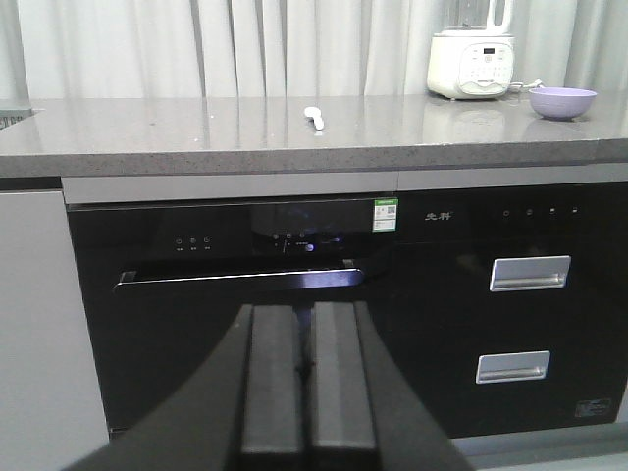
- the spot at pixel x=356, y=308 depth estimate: 11.0 cm
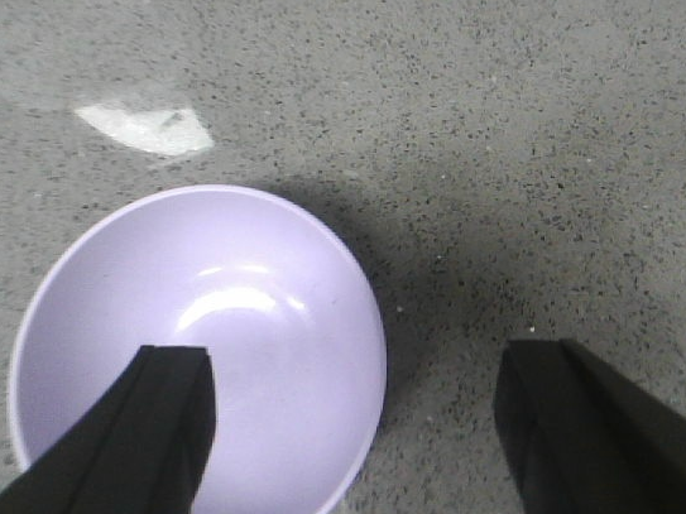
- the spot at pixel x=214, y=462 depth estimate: 25.4 cm
